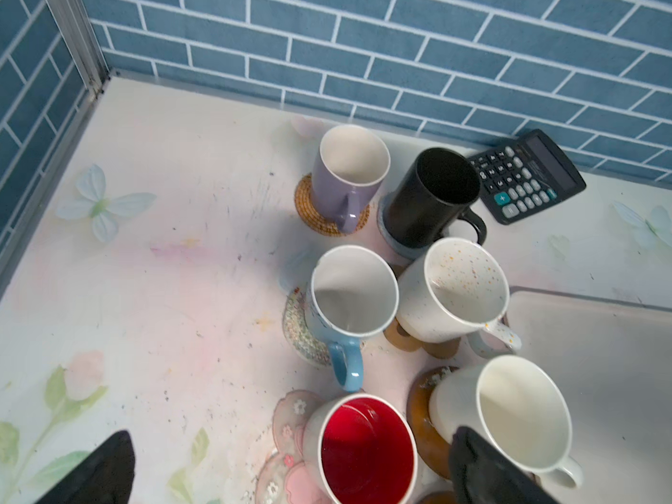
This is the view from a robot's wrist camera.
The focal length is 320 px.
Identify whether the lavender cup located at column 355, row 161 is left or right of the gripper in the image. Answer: Right.
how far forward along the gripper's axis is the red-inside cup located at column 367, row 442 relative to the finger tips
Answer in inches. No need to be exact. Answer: 6 in.
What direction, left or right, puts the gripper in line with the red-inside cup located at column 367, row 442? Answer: Right.
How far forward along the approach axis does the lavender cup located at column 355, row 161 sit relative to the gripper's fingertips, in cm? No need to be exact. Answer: 38 cm.
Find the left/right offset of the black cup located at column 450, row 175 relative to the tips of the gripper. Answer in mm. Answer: Right by 210 mm.
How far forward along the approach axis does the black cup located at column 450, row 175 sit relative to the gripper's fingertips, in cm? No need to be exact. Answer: 35 cm.
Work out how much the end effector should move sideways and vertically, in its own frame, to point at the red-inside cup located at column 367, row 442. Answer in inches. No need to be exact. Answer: Right by 3 in, down by 9 in.
